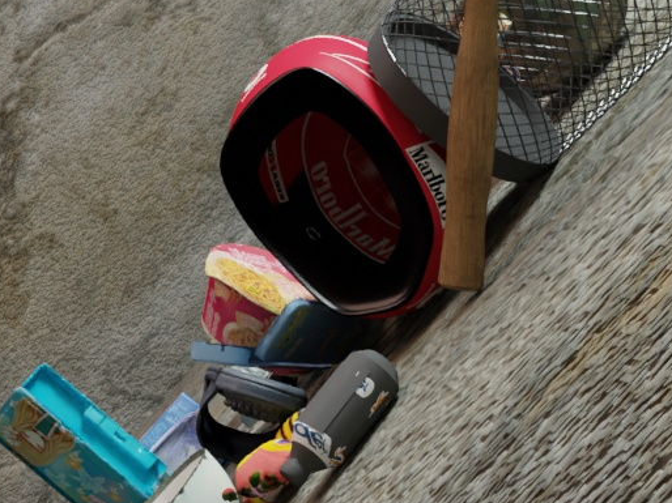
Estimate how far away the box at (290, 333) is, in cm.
109.4
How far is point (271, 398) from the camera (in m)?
1.302
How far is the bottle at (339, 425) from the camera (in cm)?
86.0
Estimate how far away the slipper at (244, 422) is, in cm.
109.1
